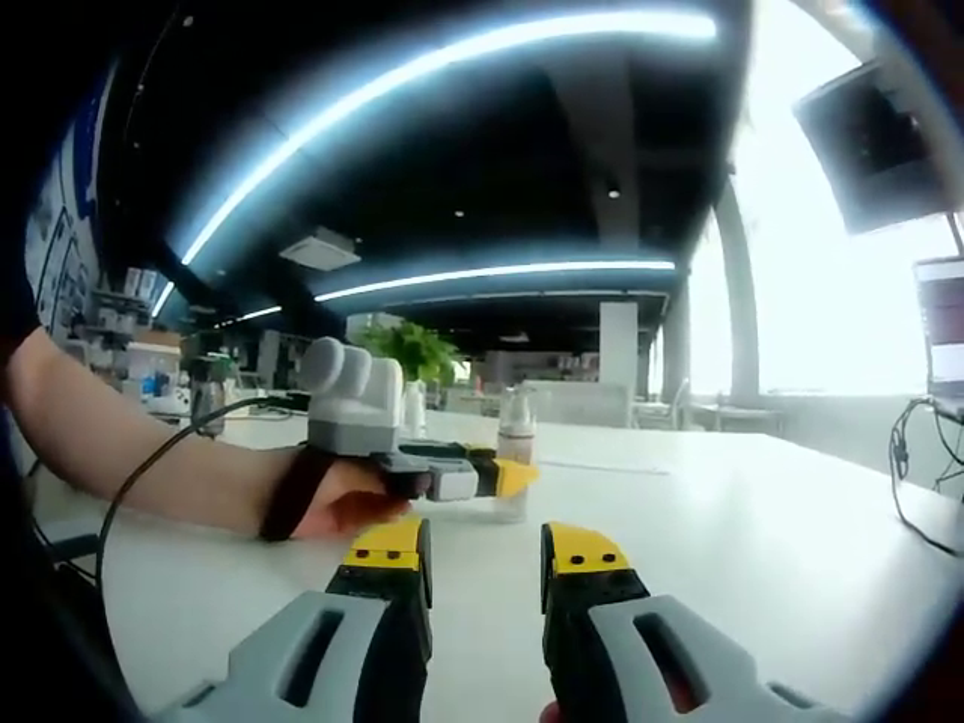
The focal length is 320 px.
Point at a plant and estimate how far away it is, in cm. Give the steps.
Location: (427, 357)
Endpoints: (361, 345), (455, 356)
Size in pixels = √((455 − 361)² + (356 − 345)²) = 95 px
Actual size ≈ 30.8 cm
Distance = focal length × actual size / size in pixels = 320 × 30.8 / 95 = 103.7 cm
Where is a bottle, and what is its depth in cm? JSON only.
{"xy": [517, 420], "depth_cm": 27.5}
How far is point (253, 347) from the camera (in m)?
4.636
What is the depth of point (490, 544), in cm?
22.8
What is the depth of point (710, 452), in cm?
59.7
